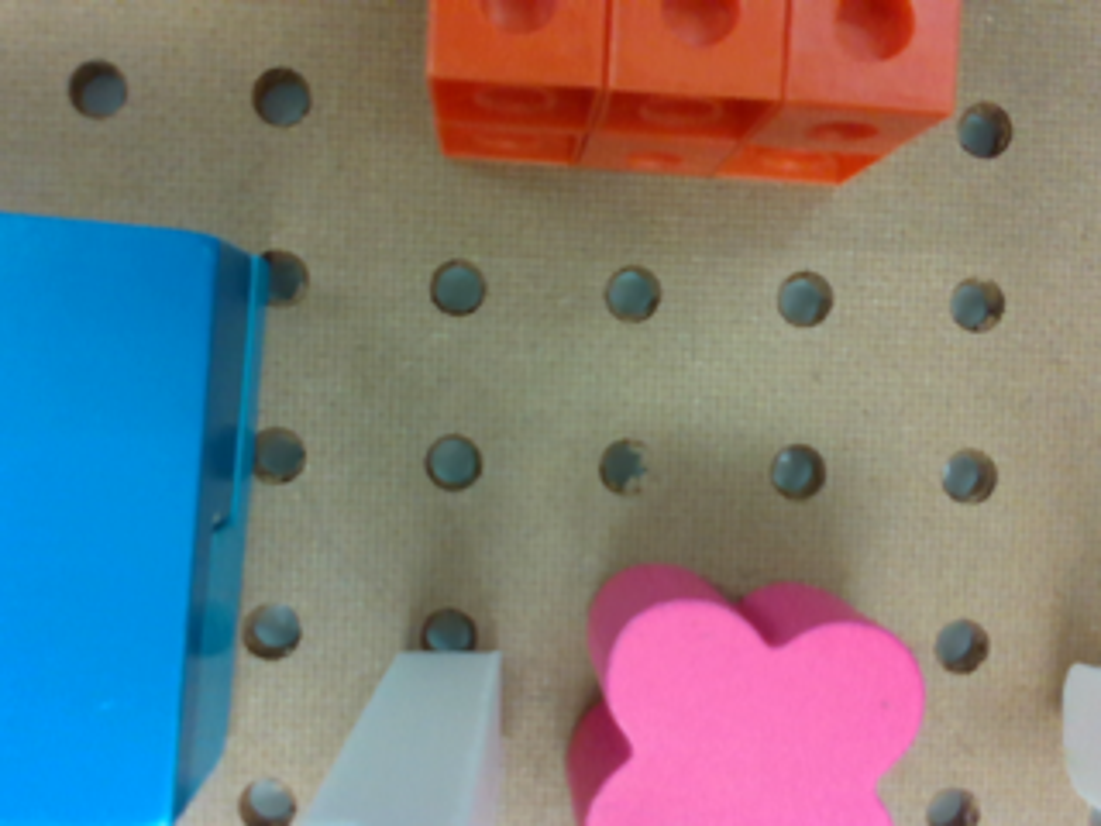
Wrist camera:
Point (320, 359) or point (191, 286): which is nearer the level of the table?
point (320, 359)
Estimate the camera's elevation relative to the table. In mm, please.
149
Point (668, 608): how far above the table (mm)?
25
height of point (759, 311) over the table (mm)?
0
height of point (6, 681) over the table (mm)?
30
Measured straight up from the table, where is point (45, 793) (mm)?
30
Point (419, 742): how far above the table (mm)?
33
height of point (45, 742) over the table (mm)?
30
